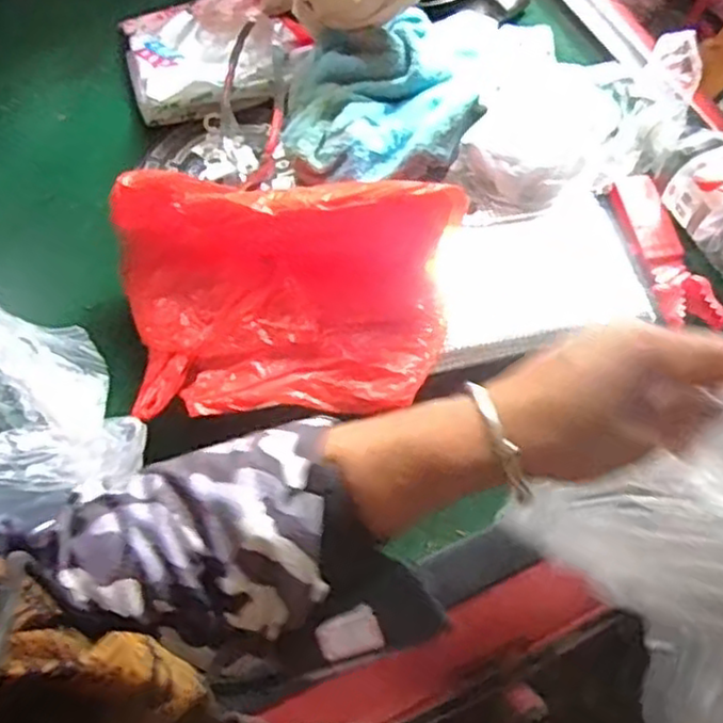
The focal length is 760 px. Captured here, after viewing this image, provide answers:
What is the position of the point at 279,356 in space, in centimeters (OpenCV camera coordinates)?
(-6.1, -0.4, 56.5)

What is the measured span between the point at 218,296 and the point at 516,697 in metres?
0.64

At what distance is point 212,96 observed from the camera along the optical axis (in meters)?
0.71

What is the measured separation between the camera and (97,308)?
2.140 ft

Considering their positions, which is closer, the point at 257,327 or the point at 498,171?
the point at 257,327

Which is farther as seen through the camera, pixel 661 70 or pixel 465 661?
pixel 661 70

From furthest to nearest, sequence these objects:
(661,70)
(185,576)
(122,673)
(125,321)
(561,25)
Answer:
(561,25) → (661,70) → (125,321) → (185,576) → (122,673)

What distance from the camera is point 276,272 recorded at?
57.8 centimetres

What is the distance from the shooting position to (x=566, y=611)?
0.54m

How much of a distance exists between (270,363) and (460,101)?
285 mm

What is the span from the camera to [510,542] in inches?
20.79

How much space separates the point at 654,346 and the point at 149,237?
43.2 centimetres

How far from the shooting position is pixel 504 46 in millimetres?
718

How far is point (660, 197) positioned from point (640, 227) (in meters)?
0.03

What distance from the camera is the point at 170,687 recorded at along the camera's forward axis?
270mm

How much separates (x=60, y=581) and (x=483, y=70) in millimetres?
550

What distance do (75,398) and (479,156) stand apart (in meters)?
0.37

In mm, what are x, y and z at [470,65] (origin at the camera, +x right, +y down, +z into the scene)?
(97, -262, 672)

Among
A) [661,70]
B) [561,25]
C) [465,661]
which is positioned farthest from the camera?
[561,25]

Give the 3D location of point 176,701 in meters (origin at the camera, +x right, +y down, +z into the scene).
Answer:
(-0.066, 0.122, 0.272)

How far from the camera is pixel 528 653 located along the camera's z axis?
0.55 m

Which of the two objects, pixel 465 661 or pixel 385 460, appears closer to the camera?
pixel 385 460

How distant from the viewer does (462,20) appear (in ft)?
2.44
